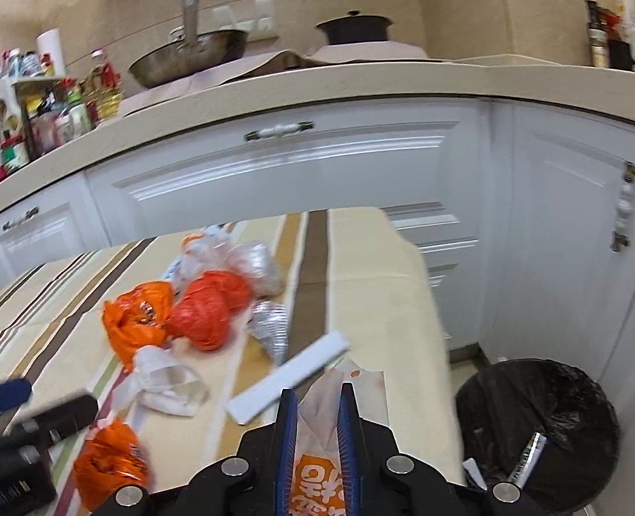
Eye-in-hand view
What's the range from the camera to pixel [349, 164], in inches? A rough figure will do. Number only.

25

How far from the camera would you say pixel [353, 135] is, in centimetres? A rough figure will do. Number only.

60

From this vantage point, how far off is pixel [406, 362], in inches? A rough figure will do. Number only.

8

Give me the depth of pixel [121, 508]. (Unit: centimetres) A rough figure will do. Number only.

5

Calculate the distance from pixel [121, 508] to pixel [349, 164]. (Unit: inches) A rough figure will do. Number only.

25

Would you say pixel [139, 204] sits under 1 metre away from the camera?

Yep.

